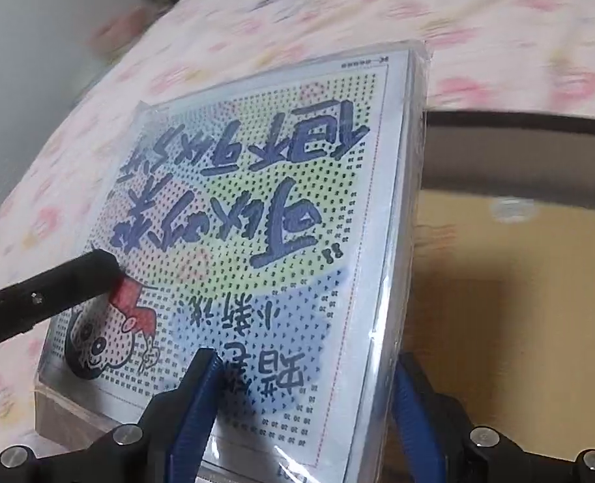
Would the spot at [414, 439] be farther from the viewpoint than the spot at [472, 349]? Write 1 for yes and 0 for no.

0

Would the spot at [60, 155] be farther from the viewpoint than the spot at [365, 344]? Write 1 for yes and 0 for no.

1

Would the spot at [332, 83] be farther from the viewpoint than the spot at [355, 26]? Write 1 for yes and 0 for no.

0

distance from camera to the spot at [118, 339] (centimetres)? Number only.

15.9

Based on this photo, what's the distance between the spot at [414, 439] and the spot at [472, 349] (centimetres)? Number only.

17.5

